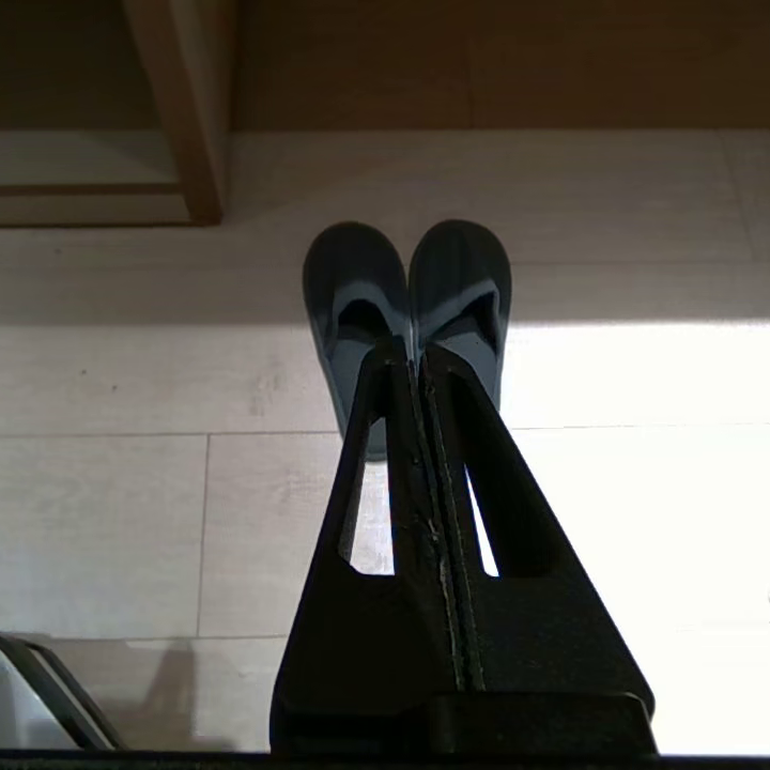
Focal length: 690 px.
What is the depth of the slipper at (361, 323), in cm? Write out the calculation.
Physical size ≈ 10.5 cm
Opposite edges: (314, 335), (408, 312)
Size in the image = sqrt((408 - 314)^2 + (335 - 312)^2) = 97 px
Distance from the camera = focal length * physical size / size in the image = 690 * 10.5 / 97 = 74.7 cm
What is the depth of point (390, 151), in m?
0.851
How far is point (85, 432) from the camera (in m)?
0.715
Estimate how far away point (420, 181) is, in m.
0.836
